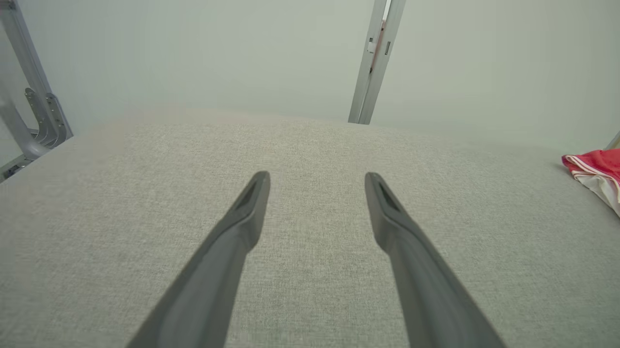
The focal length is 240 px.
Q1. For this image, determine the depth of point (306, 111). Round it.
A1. About 30 in from the camera.

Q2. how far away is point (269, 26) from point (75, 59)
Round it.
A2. Around 24 in.

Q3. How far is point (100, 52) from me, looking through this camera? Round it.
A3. I'd say 26 in.

